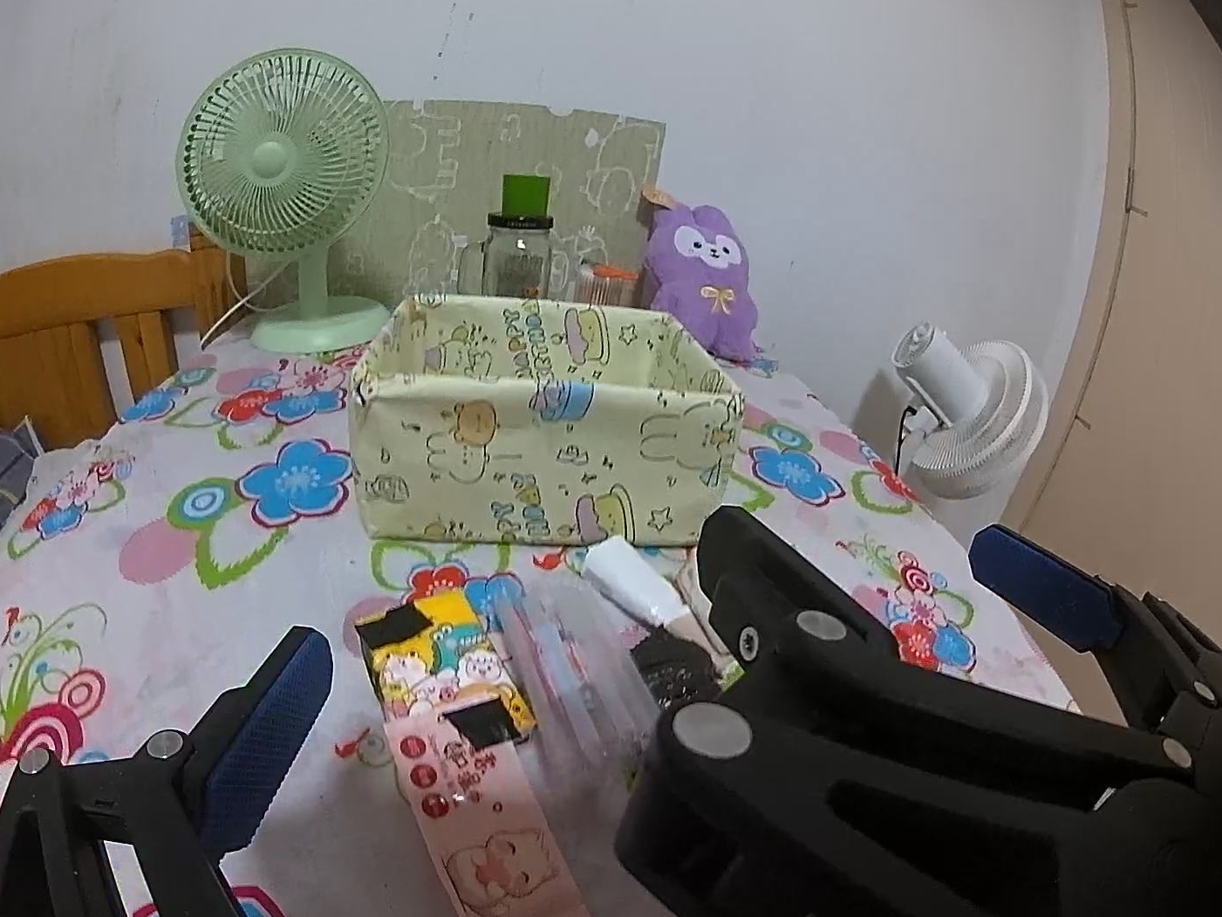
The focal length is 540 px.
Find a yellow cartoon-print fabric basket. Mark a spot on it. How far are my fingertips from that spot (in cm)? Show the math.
Where the fingertips would meet: at (545, 620), depth ≈ 13.1 cm
Yellow cartoon-print fabric basket: at (498, 419), depth ≈ 24.8 cm
Forward = object depth - fingertip depth = 24.8 - 13.1 = 11.7 cm
Right of the fingertips ≈ -2.2 cm
Down from the fingertips ≈ -6.3 cm
Total distance = √(forward² + right² + down²) = √(11.7² + (-2.2)² + (-6.3)²) = 13.5 cm
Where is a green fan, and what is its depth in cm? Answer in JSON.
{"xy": [285, 143], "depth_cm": 36.4}
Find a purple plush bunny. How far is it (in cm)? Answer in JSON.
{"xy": [697, 262], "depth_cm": 58.4}
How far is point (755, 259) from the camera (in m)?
0.693
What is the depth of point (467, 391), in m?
0.236
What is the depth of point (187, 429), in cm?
37.0
